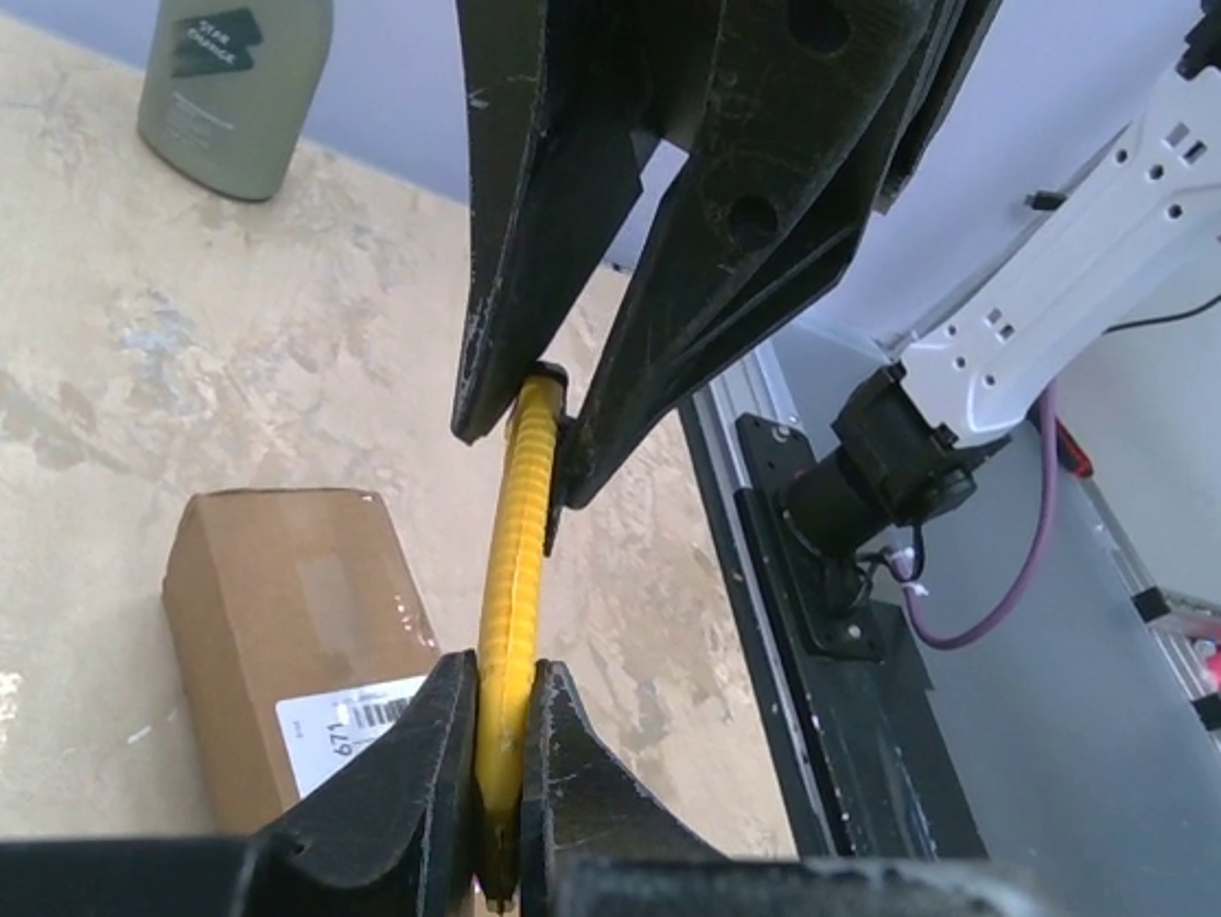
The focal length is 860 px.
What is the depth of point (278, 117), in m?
0.464
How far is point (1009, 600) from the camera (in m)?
0.509
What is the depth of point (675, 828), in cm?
7.6
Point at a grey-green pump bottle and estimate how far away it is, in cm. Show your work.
Location: (230, 71)
Opposite edges: (146, 70), (309, 104)
Size in pixels = √((309 - 146)² + (104 - 70)²) = 167 px
True size ≈ 8.7 cm
Depth = focal length · true size / size in pixels = 860 · 8.7 / 167 = 44.8 cm
